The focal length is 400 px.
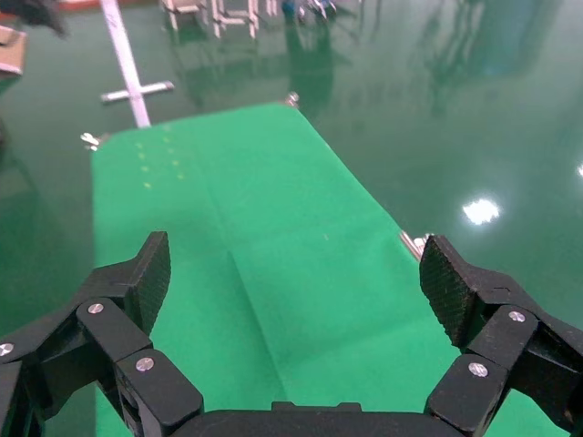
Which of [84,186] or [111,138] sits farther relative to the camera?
[84,186]

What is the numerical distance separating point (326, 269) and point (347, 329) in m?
0.131

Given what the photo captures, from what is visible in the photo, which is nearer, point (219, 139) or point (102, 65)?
point (219, 139)

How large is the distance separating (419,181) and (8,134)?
97.95 inches

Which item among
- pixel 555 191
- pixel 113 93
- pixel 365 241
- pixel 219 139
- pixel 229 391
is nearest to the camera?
pixel 229 391

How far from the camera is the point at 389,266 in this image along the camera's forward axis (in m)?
0.752

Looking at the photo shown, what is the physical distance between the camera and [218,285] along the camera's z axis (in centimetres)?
74.2

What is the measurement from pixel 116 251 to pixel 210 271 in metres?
0.220

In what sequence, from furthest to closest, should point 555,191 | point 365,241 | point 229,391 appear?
point 555,191 > point 365,241 > point 229,391

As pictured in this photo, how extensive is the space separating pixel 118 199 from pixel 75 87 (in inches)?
95.85

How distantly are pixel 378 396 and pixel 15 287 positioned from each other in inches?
62.29

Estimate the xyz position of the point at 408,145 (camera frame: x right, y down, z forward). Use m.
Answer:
(0.621, -0.390, 2.149)

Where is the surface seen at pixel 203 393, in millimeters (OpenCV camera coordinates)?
(-135, 268, 597)

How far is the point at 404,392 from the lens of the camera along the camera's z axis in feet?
1.909

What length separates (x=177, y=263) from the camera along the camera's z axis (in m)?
0.787

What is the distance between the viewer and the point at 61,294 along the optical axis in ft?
5.008

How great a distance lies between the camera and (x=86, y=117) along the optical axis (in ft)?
8.272

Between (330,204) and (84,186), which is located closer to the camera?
(330,204)

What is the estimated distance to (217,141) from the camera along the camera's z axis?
3.607ft

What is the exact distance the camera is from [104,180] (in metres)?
1.004

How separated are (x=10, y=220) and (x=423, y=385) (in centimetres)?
200.0

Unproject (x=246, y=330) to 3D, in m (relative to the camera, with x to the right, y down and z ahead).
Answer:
(-0.077, 0.191, 0.670)

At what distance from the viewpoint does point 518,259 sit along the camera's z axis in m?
1.535
